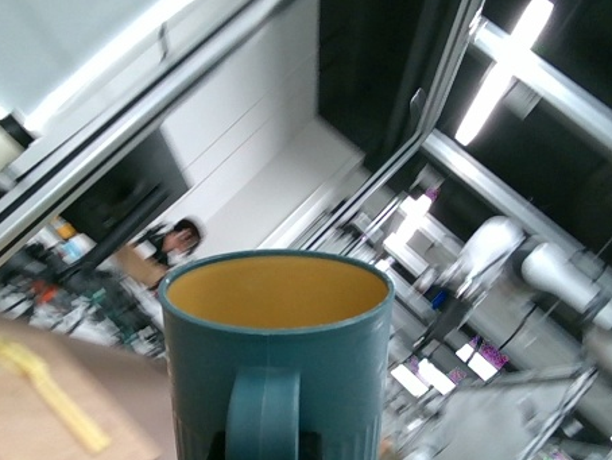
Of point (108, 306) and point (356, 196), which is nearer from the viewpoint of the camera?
point (108, 306)

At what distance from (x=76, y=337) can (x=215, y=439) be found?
86.0 cm

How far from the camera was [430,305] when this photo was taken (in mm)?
1041

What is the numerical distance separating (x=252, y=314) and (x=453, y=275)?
880 mm

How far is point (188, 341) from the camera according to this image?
141mm

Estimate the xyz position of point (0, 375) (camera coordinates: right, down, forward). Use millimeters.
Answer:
(-301, 143, 498)

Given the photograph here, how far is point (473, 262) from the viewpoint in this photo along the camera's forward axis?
1.020 meters

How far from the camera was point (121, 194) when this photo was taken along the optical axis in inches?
49.16

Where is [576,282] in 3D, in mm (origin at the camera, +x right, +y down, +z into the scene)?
(500, 98, 964)

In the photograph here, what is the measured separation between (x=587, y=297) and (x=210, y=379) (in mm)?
992

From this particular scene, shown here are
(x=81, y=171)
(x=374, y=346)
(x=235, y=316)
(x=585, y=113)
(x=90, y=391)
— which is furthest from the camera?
(x=585, y=113)

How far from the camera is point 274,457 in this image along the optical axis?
11.7 centimetres

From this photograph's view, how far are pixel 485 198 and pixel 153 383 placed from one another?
1228mm

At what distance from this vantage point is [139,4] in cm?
289.1

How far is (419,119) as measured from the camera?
1826 mm

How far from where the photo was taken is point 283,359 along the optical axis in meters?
0.134

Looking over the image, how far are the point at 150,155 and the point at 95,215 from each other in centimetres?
19.9

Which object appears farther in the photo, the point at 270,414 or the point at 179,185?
the point at 179,185

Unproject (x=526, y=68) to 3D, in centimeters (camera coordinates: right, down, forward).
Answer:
(53.6, -39.2, 130.0)

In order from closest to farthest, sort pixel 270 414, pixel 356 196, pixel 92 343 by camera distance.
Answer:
pixel 270 414, pixel 92 343, pixel 356 196

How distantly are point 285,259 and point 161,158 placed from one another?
1100 mm

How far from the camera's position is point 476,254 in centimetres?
102.5
